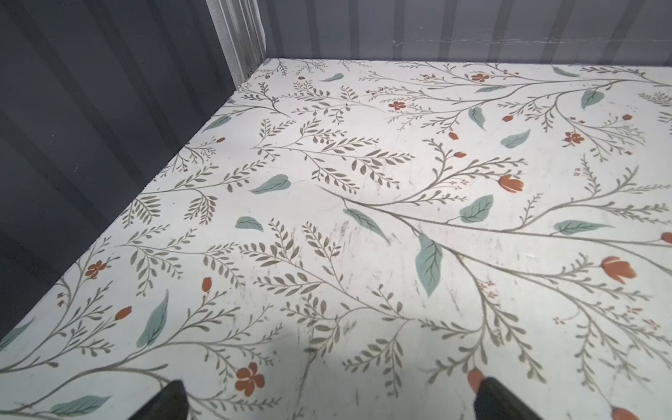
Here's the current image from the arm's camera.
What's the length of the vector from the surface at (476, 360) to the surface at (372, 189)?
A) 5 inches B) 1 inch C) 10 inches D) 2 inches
A)
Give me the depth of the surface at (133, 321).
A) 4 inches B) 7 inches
B)
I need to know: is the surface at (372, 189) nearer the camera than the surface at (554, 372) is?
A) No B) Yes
A)
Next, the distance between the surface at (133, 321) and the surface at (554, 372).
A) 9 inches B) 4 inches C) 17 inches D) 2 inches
A)
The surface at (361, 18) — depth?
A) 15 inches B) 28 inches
A)
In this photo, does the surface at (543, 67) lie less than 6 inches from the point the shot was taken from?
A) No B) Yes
A)
